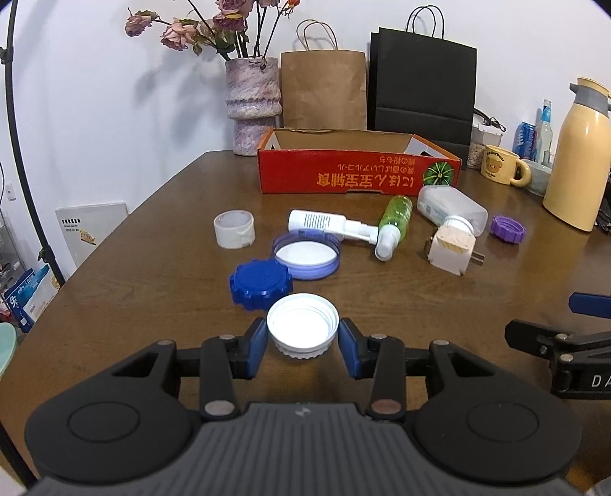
| point <454, 302> vs point <174, 149> closest | point <454, 302> |
| point <83, 190> distance to camera | 32 inches |
| viewer distance to point <382, 319> | 9 inches |
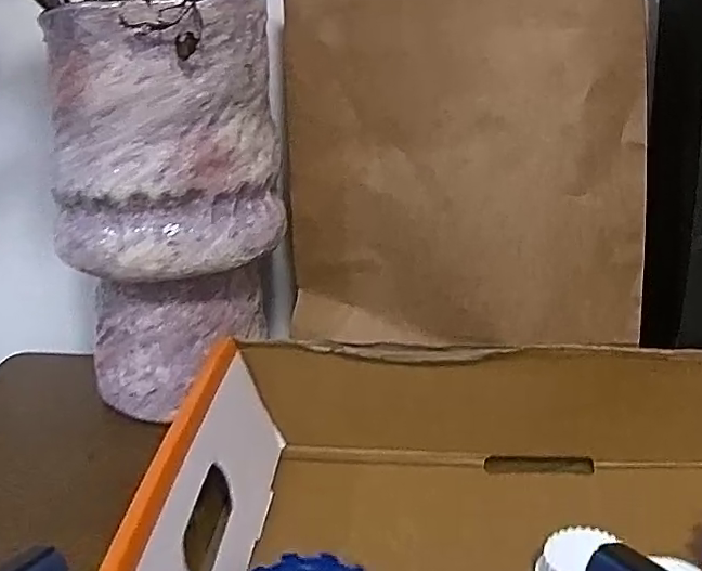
| point <624, 507> vs point <148, 345> closest | point <624, 507> |
| point <663, 439> distance to camera | 16 inches |
| viewer distance to point <405, 285> | 18 inches |
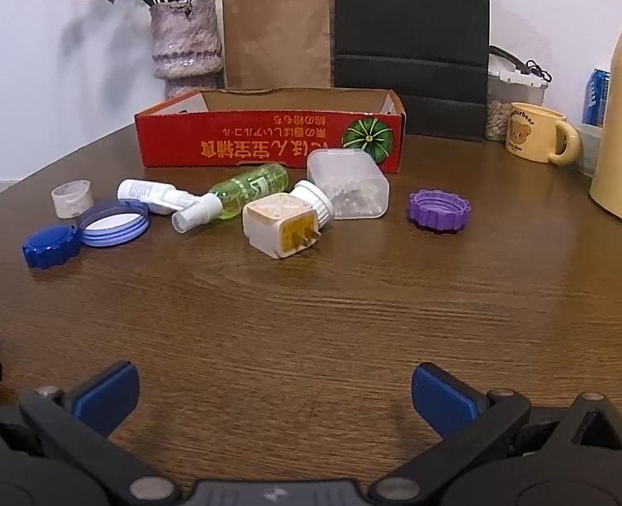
| point <391, 221> vs point <292, 44> closest | point <391, 221> |
| point <425, 378> distance to camera | 5 inches |
| viewer distance to point <420, 396> | 5 inches |
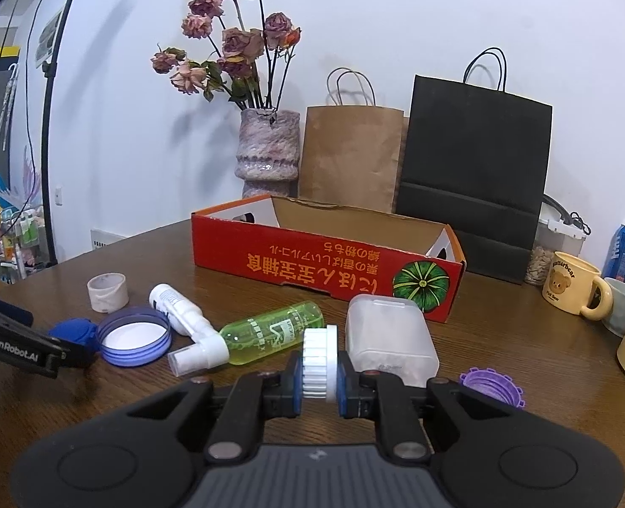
| point <364, 174> vs point <170, 281> closest | point <170, 281> |
| point <357, 378> distance to camera | 4 inches |
| viewer distance to point <341, 46> | 23 inches |
